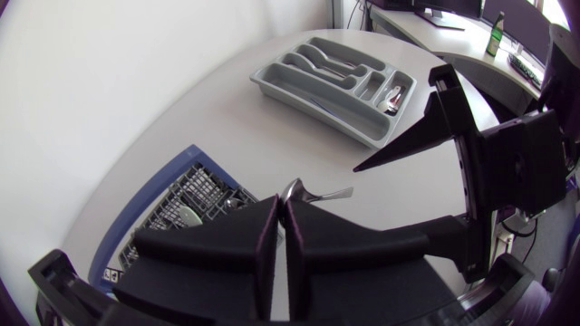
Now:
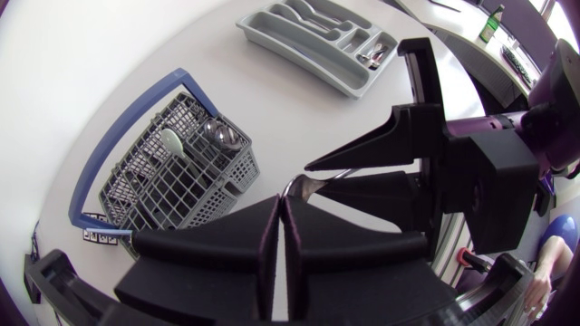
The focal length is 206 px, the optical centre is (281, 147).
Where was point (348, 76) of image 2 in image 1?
[368, 126]
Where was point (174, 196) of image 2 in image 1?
hidden
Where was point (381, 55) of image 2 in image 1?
[399, 97]
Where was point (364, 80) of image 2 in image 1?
[385, 128]
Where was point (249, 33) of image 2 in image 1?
[264, 88]
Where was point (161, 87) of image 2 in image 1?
[175, 166]
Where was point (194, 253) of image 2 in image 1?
on the gripper
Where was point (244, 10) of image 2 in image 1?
[257, 62]
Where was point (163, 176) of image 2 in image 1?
hidden
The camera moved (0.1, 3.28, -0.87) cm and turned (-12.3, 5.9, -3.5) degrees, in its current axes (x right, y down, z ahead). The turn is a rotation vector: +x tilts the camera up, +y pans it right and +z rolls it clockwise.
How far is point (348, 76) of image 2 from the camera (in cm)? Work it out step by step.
Match in image 1: (368, 126)
Lens distortion: too large to triangulate
Depth by eye: about 42.7 cm
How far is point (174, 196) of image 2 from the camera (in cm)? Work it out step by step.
Match in image 1: hidden, so can't triangulate
Depth by eye: about 21.5 cm
